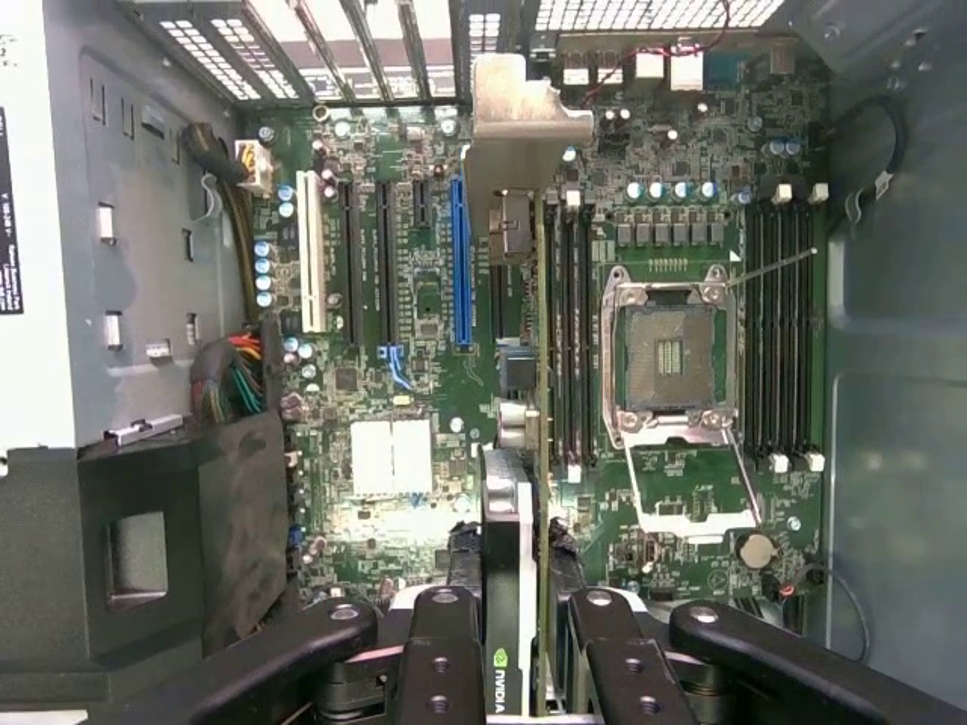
<question>I'm curious how wide the processor socket is. [m] A rough figure will do. Return JSON.</question>
<answer>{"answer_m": 0.08}</answer>
<question>How far does the processor socket located at (667, 331) sit from the motherboard located at (683, 225) (m)? A rough figure will do. Return JSON.</question>
<answer>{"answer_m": 0.06}</answer>
<question>Looking at this photo, what's the depth of the motherboard located at (683, 225) (m)? A rough figure will do. Return JSON.</question>
<answer>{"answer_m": 0.33}</answer>
<question>Let me know the depth of the processor socket. [m] A rough figure will do. Return JSON.</question>
<answer>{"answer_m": 0.33}</answer>
